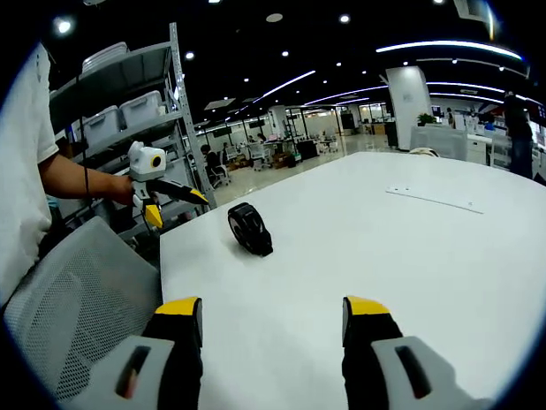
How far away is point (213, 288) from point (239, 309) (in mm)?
72

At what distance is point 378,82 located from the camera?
169.73 inches

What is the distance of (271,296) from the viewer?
0.759 ft

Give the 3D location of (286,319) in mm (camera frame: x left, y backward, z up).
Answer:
(-16, -191, -135)

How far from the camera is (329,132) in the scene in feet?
17.624

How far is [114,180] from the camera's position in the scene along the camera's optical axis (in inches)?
11.80

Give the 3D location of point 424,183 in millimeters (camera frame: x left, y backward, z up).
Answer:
(-458, -427, 70)

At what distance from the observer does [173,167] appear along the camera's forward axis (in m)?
1.102

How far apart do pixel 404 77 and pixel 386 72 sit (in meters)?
0.551

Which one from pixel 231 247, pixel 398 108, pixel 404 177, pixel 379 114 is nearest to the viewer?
pixel 231 247

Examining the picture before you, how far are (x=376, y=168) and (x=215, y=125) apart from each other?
586.1 cm

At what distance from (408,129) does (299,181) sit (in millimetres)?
4943

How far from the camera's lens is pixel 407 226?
28.2cm

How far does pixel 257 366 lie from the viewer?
0.137 metres

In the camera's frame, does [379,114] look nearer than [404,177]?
No

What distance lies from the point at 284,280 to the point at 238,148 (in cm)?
577.1

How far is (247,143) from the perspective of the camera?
5.600 metres

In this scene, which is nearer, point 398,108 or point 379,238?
point 379,238

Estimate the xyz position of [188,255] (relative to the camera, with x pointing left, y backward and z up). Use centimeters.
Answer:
(19.2, -38.4, -11.4)

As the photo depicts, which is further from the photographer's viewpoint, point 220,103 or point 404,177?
point 220,103

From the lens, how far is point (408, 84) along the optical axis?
3.124 m

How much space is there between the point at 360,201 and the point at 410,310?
31.8 centimetres

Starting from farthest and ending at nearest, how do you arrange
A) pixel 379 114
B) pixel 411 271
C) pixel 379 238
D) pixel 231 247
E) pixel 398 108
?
pixel 379 114 > pixel 398 108 > pixel 231 247 > pixel 379 238 > pixel 411 271
